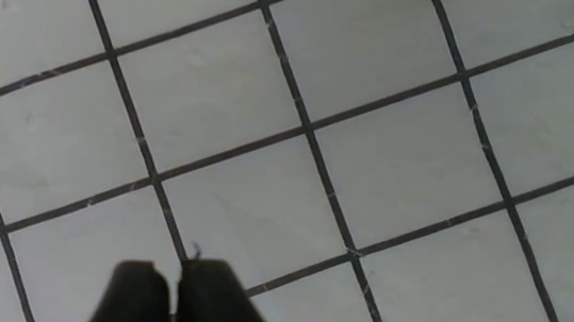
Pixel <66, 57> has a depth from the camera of 276 mm.
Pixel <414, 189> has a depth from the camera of 290 mm.
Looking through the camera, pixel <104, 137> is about 277 mm away.
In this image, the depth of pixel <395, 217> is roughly 289 mm.
